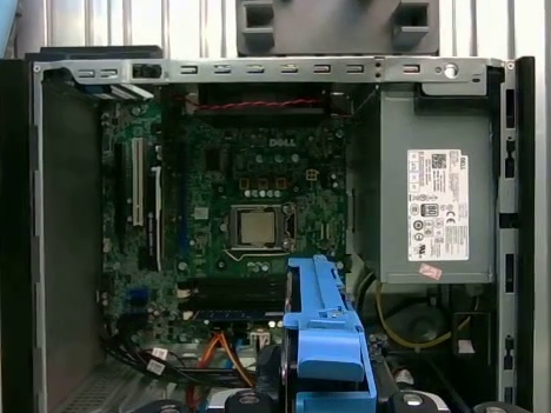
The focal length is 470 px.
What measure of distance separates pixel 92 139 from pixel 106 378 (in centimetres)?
22.6

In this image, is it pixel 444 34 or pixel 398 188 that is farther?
pixel 444 34

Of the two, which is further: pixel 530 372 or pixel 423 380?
pixel 423 380

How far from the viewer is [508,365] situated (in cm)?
31.5

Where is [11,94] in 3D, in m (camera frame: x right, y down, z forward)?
(-0.176, -0.074, 0.311)

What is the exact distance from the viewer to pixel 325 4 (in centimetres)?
46.0

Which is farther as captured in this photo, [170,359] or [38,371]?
[170,359]

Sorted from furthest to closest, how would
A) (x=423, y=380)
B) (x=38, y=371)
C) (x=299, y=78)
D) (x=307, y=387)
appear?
1. (x=423, y=380)
2. (x=38, y=371)
3. (x=299, y=78)
4. (x=307, y=387)

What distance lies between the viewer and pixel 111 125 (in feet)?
1.53

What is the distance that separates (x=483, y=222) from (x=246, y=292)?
0.24m

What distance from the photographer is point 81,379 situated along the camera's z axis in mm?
434

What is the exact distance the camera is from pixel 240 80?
304 millimetres

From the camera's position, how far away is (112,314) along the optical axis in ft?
1.55

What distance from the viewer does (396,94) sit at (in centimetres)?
31.6

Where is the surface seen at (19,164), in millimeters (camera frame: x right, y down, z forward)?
(-170, -28, 313)

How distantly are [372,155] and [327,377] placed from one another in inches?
9.82

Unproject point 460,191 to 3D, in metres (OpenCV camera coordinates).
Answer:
(0.129, -0.011, 0.318)

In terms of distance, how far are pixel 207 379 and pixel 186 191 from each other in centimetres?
17.6

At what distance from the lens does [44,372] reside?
1.070 ft

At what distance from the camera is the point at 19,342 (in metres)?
0.32

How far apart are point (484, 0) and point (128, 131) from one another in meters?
0.39

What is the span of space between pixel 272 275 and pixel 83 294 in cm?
17.6

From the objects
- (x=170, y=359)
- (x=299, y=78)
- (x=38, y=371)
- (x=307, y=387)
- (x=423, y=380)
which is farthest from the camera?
(x=170, y=359)
